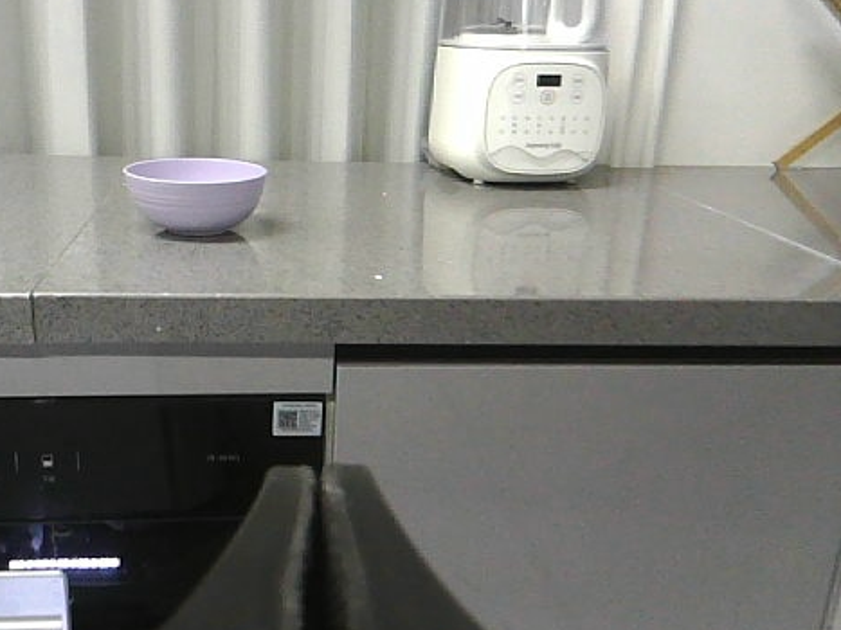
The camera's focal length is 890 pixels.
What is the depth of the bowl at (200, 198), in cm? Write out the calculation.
Physical size ≈ 11.9 cm
Edge pixels: (132, 198), (262, 198)
Size in pixels = 262 − 132 = 130 px
Distance from the camera = focal length × physical size ÷ size in pixels = 890 × 11.9 ÷ 130 = 81.5 cm
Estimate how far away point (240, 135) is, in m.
1.285
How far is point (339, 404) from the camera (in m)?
0.729
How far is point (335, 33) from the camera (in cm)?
124.3
